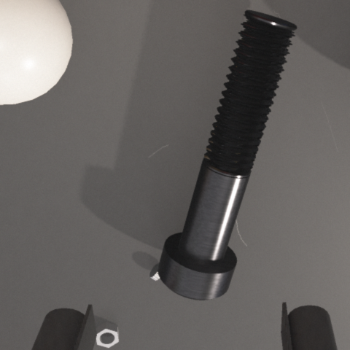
Query: how far from the nut at (107, 340) are the gripper tips right now
A rough figure will do.
Result: roughly 14 centimeters
Query: To line the hand up with the ball at (2, 47), how far left or right, and how far up or down? A rough figure will do.
Result: Translate 5 centimeters to the left and 5 centimeters up.
Query: How far ahead of the fingertips, in the direction they point, is the bolt at (227, 163)? A rough figure will do.
Result: Roughly 9 centimeters ahead of the tips.
